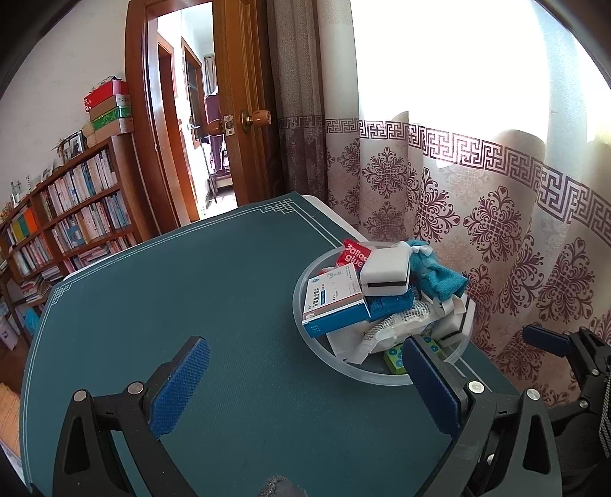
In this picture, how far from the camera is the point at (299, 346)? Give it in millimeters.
263mm
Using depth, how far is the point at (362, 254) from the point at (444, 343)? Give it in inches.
6.4in
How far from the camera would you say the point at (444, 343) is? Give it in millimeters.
227mm
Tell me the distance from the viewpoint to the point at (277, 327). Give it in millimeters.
286mm
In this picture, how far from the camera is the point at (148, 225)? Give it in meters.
1.133m
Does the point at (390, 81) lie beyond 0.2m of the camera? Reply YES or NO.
YES
